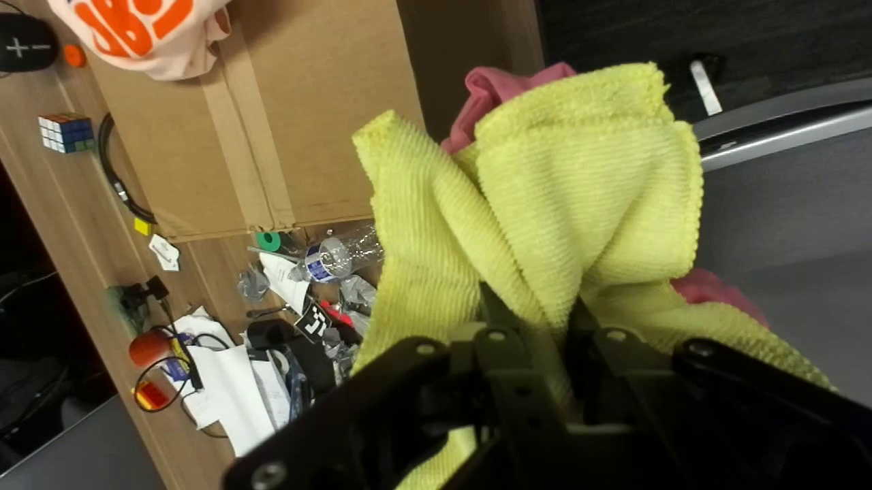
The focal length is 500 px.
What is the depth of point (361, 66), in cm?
38.4
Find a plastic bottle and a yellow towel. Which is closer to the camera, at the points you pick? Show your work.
Plastic bottle: pixel (349, 250), depth ≈ 76.8 cm
Yellow towel: pixel (552, 215), depth ≈ 14.0 cm
Comparison: 14.0 < 76.8
Answer: yellow towel
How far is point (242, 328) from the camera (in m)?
1.006
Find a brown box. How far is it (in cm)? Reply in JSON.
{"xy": [237, 133], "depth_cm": 45.9}
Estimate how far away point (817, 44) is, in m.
1.035
